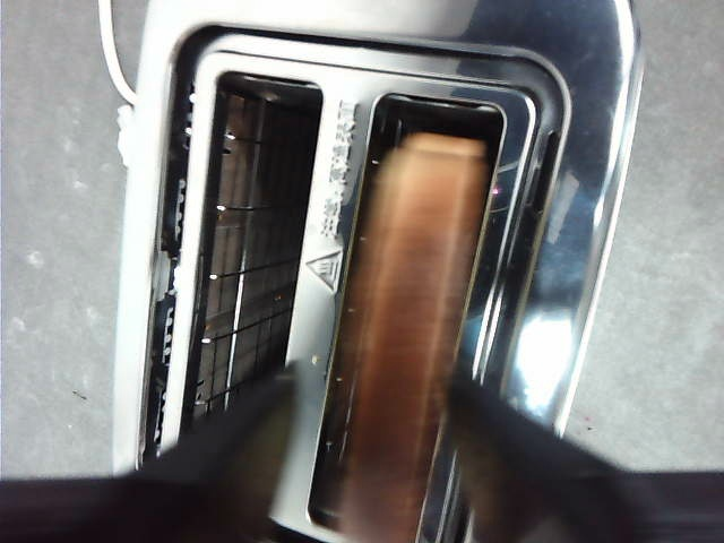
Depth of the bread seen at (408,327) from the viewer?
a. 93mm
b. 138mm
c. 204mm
b. 138mm
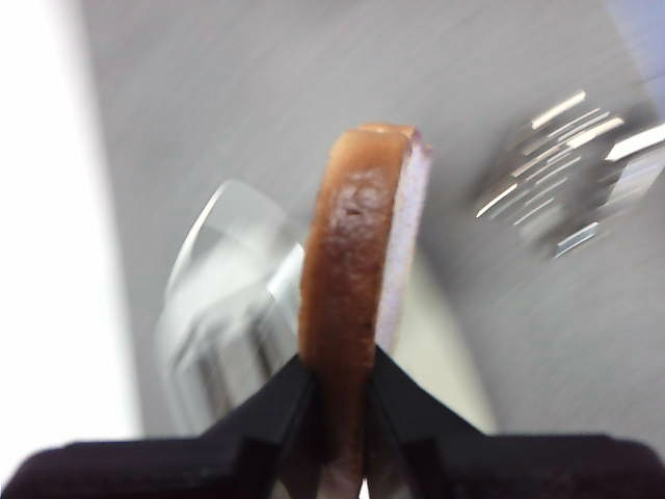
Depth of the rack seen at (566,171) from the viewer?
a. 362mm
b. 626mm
a. 362mm
